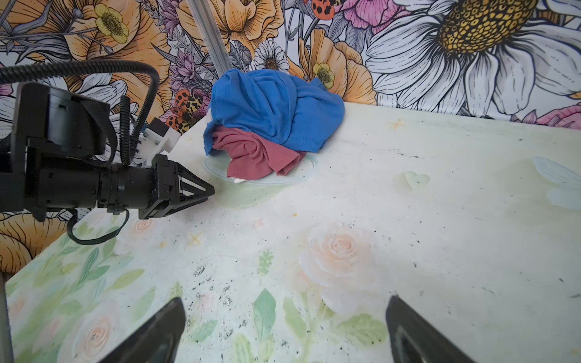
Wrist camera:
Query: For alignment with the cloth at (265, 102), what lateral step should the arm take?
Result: The TCP must translate sideways to align with the cloth at (265, 102), by 3.2 cm left.
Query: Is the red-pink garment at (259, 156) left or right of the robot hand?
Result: To grasp the red-pink garment at (259, 156), the jaws have to slide left.
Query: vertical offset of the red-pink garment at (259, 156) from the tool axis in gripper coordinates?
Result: The up/down offset of the red-pink garment at (259, 156) from the tool axis, in the gripper frame, is 3.0 cm down.
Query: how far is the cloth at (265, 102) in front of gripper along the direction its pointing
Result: For the fingertips to be even with the cloth at (265, 102), the arm must advance 34.3 cm.
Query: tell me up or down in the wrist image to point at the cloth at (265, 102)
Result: In the camera picture, the jaws need to travel toward the cloth at (265, 102) by going up.
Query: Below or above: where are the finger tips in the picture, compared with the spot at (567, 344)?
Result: The finger tips appear above the spot at (567, 344) in the picture.
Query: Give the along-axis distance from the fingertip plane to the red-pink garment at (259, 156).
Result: The forward distance from the fingertips along the gripper's axis to the red-pink garment at (259, 156) is 30.4 cm.
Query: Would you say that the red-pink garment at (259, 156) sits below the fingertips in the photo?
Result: No.
